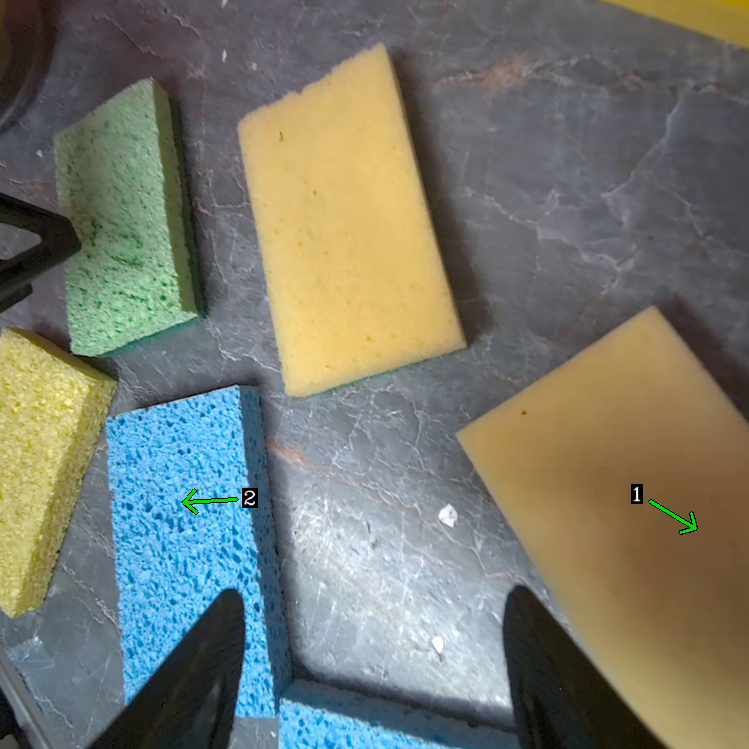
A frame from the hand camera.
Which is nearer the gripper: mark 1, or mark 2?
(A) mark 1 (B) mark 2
(A)
